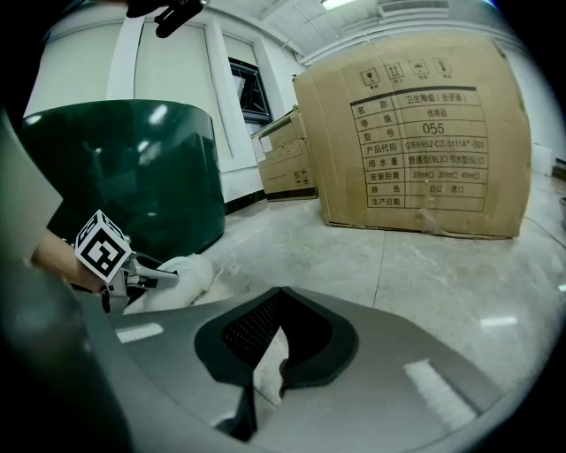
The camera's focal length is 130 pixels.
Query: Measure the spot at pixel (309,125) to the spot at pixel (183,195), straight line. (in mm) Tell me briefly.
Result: Looks like 417 mm.
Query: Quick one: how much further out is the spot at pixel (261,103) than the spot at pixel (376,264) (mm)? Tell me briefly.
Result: It's 1277 mm farther away.
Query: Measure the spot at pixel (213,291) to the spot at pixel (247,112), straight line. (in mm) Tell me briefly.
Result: Looks like 1867 mm.
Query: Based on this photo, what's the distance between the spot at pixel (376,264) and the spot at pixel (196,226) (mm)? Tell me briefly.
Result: Close to 515 mm.
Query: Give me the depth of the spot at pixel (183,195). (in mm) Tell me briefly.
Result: 362 mm from the camera.
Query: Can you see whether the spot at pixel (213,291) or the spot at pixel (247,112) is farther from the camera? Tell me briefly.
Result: It's the spot at pixel (247,112).
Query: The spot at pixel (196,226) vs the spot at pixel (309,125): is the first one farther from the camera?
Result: yes
